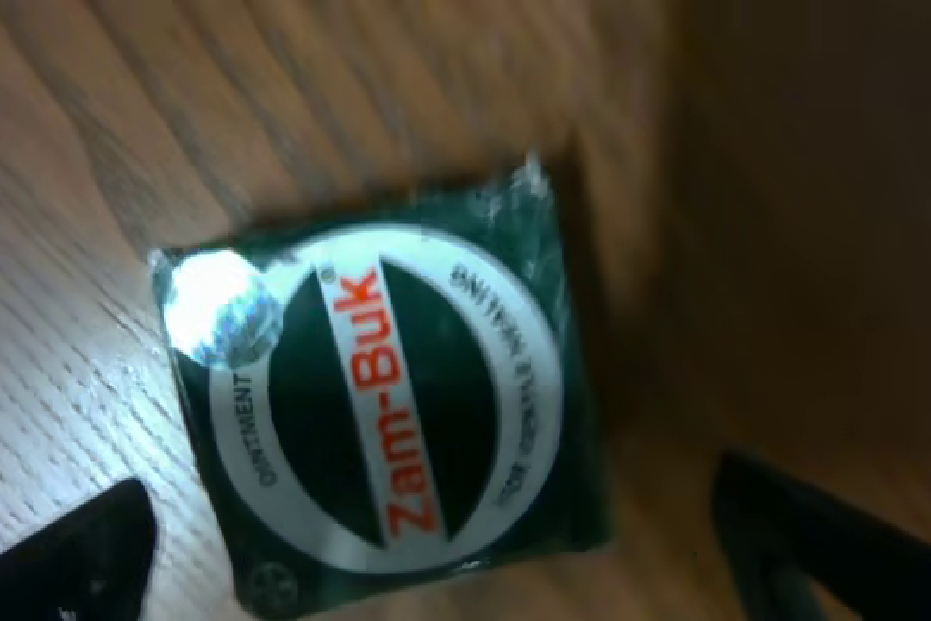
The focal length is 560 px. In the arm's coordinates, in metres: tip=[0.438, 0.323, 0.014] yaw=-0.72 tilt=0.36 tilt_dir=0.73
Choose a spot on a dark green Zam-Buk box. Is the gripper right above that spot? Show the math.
Dark green Zam-Buk box: at (385, 414)
Spot straight below the gripper: (414, 513)
Error right in the image ~ -0.005 m
Error up in the image ~ 0.019 m
Image right, in the arm's axes = (cos(yaw), sin(yaw)) = (cos(-0.72), sin(-0.72)) = (0.752, -0.659)
Image up, in the arm's axes = (-sin(yaw), cos(yaw)) = (0.659, 0.752)
Move = error right * image right + error up * image up = -0.005 * (0.752, -0.659) + 0.019 * (0.659, 0.752) = (0.009, 0.018) m
New position = tip + move = (0.438, 0.323) + (0.009, 0.018) = (0.447, 0.341) m
Length of the move = sqrt(0.009**2 + 0.018**2) = 0.02012 m
Lined up (within 0.02 m)? 0.02012 >= 0.02, so no
